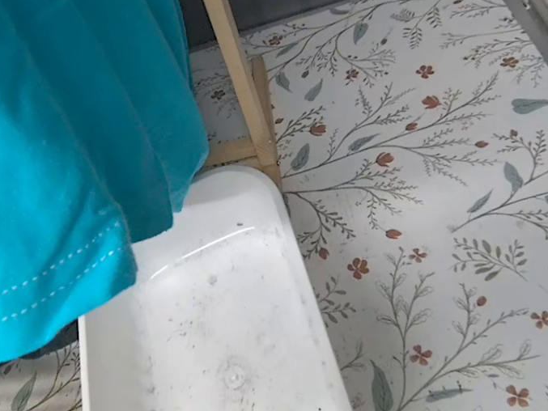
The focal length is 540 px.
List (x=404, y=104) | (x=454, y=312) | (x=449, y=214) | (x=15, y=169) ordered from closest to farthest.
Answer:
(x=15, y=169) → (x=454, y=312) → (x=449, y=214) → (x=404, y=104)

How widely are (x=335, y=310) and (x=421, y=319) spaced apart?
2.48 inches

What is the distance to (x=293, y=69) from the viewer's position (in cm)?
58.9

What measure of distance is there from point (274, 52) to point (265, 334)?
12.92 inches

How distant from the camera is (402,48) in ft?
1.869

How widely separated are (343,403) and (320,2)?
49.6 cm

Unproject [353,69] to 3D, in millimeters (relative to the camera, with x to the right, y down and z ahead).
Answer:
(81, -131, 568)

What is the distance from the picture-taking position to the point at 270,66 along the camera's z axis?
0.600 m

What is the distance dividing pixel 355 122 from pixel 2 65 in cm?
40.5

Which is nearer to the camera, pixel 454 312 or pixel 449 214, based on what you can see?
pixel 454 312

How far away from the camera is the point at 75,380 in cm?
43.4

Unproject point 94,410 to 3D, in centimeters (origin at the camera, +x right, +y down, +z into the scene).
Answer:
(-11.7, 12.3, 34.5)

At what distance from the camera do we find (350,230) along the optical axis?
17.95 inches

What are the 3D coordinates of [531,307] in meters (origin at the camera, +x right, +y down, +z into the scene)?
(0.179, 0.067, 0.385)

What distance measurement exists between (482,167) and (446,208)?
0.164ft

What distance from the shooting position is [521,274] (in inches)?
15.81

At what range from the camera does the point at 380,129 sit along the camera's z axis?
51.4cm

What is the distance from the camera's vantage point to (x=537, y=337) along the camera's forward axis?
0.372 metres

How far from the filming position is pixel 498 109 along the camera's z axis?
1.624ft

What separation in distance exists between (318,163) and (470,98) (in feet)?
0.496

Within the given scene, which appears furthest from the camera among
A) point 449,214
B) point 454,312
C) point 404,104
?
point 404,104

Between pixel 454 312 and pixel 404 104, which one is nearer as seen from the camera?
pixel 454 312
